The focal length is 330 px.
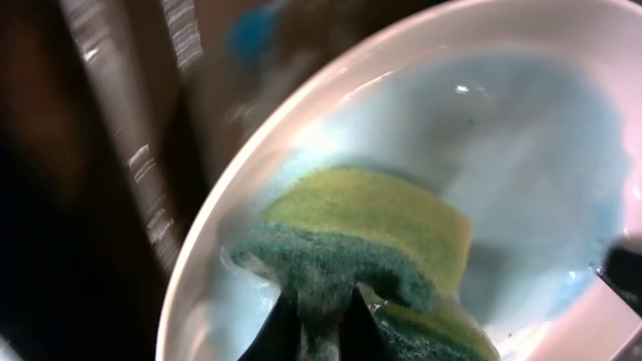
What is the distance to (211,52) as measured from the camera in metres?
0.078

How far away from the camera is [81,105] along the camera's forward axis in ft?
0.252

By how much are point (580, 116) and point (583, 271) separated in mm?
74

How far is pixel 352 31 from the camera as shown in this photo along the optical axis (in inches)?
3.23

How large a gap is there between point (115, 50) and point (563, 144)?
0.435 ft

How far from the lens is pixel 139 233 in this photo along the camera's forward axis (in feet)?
0.305

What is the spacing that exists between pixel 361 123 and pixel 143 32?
0.186 ft

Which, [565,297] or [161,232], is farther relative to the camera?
[565,297]

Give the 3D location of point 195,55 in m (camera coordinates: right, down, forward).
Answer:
(-0.031, -0.030, 0.078)

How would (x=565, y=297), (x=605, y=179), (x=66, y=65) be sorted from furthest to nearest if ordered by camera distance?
(x=565, y=297)
(x=605, y=179)
(x=66, y=65)

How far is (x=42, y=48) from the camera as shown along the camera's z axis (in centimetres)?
7.1

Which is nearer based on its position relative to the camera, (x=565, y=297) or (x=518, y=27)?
(x=518, y=27)

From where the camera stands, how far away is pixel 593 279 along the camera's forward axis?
0.142 m

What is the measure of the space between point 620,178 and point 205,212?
0.478 ft

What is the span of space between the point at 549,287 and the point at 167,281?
151 millimetres

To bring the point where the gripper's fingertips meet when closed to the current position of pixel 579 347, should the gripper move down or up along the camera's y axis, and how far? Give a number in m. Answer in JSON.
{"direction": "down", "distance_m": 0.046}

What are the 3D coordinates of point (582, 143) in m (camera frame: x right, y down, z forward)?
(0.087, -0.013, 0.108)

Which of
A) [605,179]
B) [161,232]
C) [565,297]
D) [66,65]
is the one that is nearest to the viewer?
[66,65]

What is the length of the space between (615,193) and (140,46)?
164mm

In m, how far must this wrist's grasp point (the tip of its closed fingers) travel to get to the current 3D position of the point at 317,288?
0.010

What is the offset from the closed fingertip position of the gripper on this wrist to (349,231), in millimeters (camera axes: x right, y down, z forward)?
(9, -20, -4)

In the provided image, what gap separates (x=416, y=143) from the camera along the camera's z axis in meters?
0.094

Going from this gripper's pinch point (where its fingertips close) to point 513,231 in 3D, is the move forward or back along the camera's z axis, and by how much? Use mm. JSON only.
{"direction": "forward", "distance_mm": 24}

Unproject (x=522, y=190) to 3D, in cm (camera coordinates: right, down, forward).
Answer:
(6.8, 0.3, 11.1)

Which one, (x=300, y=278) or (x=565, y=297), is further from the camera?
(x=565, y=297)

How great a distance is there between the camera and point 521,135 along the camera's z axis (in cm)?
10.1

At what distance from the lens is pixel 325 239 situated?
91 mm
